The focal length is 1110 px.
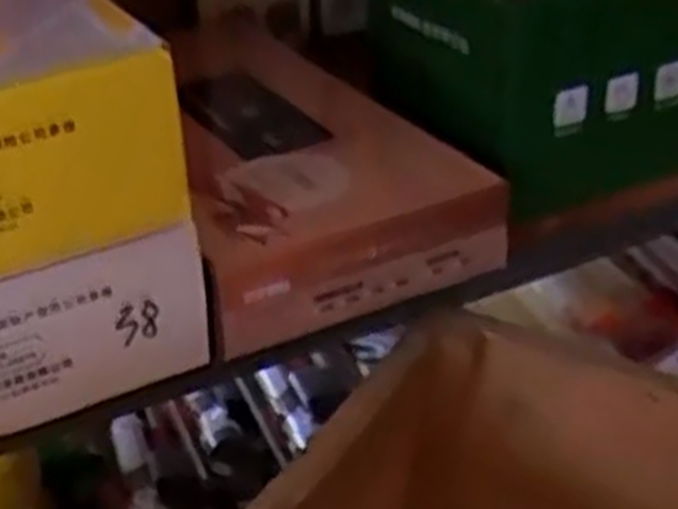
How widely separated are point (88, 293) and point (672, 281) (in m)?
1.093

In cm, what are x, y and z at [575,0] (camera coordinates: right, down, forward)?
(14.3, -15.4, 68.1)

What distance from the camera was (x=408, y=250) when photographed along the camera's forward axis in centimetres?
61.3

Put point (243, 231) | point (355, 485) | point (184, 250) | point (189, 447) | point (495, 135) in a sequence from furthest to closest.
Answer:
point (189, 447), point (495, 135), point (355, 485), point (243, 231), point (184, 250)

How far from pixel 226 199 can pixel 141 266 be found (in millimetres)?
120

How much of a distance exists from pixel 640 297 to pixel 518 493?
818 millimetres

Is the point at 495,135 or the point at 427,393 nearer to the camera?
the point at 427,393

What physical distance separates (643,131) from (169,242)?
34.3 cm

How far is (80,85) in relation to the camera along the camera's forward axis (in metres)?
0.461

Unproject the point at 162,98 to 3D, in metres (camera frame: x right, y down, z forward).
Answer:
(-0.079, -0.070, 0.490)

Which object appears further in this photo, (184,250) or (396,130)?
(396,130)

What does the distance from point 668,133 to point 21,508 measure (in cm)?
63.2

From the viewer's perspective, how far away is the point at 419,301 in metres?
0.638

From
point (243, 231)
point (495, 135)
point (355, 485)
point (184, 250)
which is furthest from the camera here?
point (495, 135)

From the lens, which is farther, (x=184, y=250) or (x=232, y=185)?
(x=232, y=185)

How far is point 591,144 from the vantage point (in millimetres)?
721

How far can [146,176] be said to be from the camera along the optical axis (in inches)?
19.90

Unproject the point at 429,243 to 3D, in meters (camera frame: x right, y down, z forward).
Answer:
(0.050, -0.006, 0.619)

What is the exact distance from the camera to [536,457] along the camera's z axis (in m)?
0.664

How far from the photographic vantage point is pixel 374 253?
60.0cm

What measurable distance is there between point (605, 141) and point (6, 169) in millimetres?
406

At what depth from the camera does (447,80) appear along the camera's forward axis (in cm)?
73.9

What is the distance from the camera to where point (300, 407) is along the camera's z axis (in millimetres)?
1203
